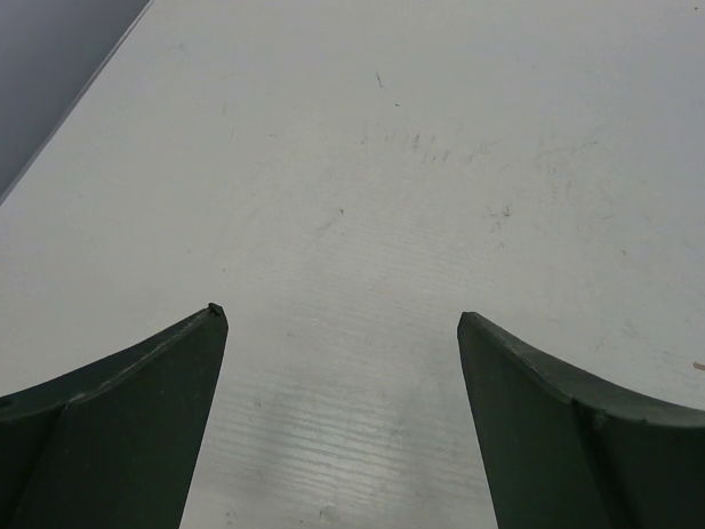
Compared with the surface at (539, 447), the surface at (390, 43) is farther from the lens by 0.280 m.
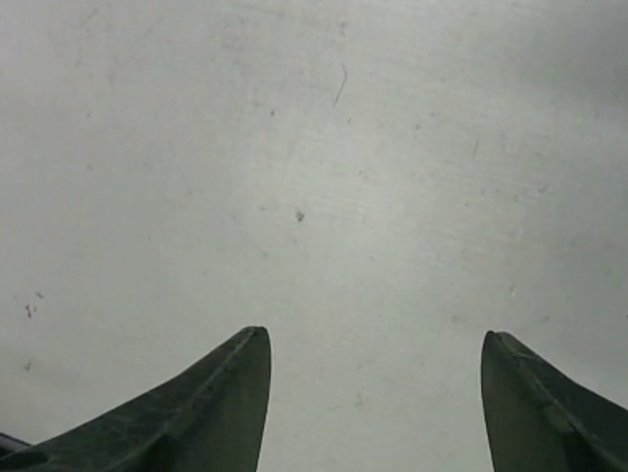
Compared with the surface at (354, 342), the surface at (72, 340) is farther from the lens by 0.075 m.
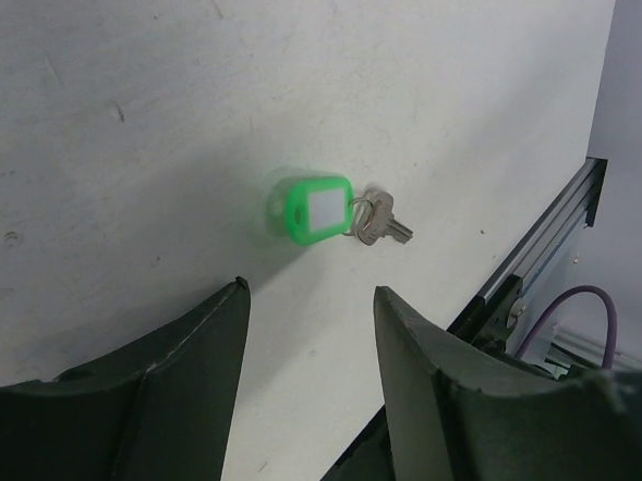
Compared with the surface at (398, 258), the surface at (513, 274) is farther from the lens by 0.148 m.
